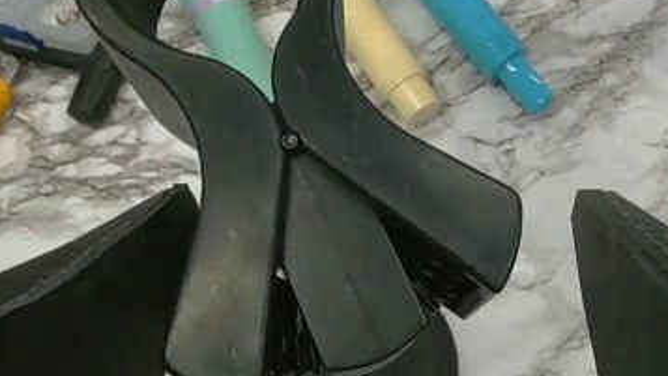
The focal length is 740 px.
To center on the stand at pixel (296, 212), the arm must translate left.
